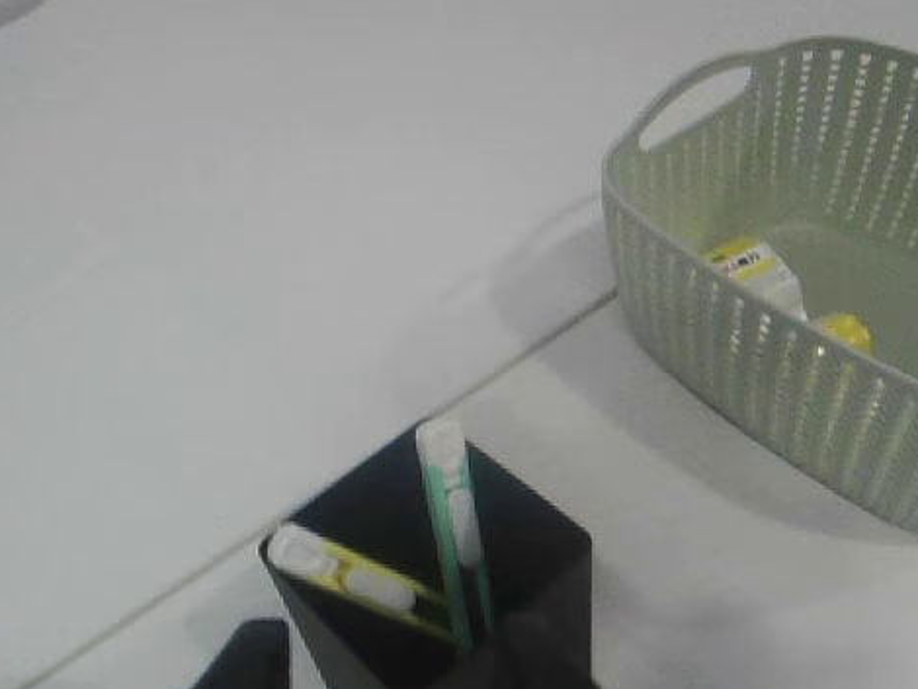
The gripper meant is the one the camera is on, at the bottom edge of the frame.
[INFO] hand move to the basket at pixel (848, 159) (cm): 22.0 right, 2.9 up and 37.4 forward
